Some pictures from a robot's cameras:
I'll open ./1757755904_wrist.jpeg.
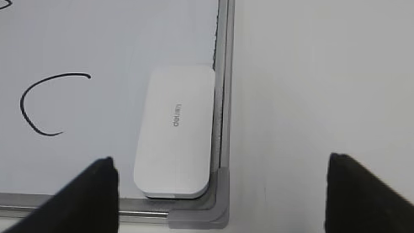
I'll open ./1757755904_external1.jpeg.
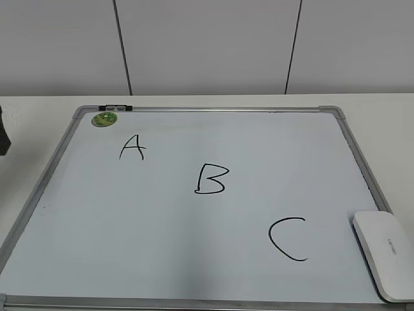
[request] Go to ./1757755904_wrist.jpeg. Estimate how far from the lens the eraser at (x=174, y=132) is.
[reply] approx. 374 mm
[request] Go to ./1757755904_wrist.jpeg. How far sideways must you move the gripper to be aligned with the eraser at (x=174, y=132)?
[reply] 38 mm to the left
